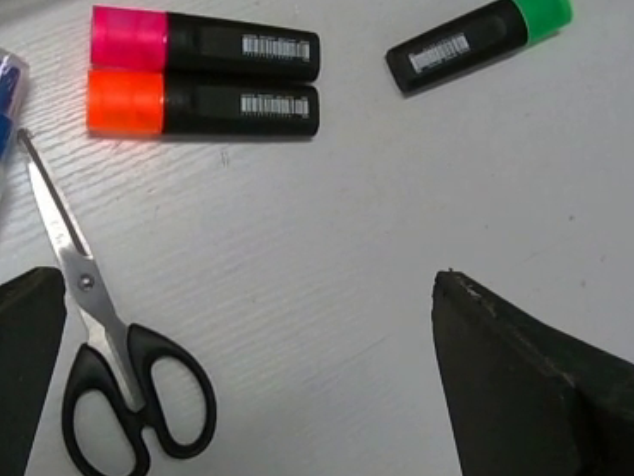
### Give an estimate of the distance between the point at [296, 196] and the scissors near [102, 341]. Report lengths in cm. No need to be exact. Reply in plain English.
Best guess: 11cm.

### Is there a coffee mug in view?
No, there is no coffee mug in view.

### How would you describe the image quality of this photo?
It is somewhat grainy and low in resolution, but the main objects are easy to make out.

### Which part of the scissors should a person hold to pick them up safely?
The black handles

